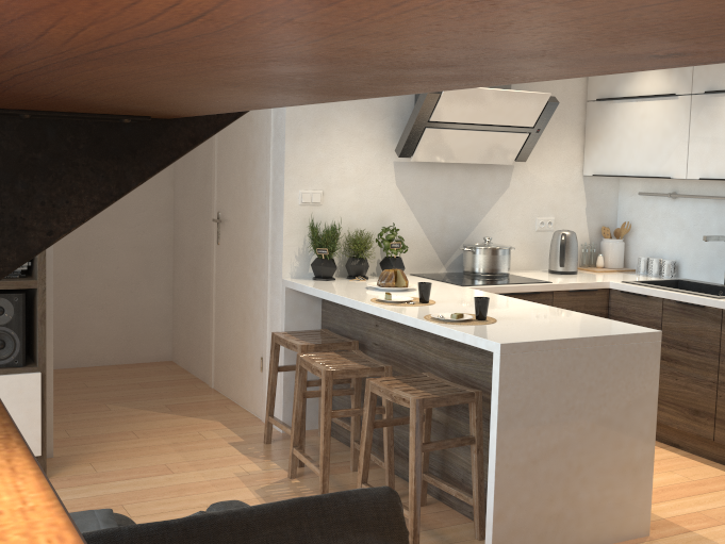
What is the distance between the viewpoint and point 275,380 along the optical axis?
4931mm

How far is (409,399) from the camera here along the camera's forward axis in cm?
363

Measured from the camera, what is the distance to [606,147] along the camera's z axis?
585 cm

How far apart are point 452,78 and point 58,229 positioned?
618mm

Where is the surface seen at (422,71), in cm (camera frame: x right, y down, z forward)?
(3, -9, 43)

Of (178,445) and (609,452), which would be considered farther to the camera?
(178,445)

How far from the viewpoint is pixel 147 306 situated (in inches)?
270

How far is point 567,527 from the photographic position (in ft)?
12.0

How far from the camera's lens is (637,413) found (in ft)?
12.4

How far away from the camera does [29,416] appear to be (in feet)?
14.0

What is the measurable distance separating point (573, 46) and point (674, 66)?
0.07 meters

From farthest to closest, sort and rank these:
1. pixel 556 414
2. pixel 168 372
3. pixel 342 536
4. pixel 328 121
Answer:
1. pixel 168 372
2. pixel 328 121
3. pixel 556 414
4. pixel 342 536

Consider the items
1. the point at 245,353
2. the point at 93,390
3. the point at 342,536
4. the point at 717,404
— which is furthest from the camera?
the point at 93,390

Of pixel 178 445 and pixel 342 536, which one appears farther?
pixel 178 445

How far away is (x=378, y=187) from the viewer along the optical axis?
5.36 meters

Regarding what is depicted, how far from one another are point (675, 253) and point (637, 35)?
19.0ft

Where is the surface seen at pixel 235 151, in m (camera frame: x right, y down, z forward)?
(-0.77, -0.73, 5.71)

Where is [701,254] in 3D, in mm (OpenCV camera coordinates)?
(2022, -102, 5627)

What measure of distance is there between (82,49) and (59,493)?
412 cm

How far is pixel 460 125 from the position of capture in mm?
5279

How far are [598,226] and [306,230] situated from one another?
2.11 meters

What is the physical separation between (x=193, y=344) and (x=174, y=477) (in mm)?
2172

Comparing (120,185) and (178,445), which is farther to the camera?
(178,445)
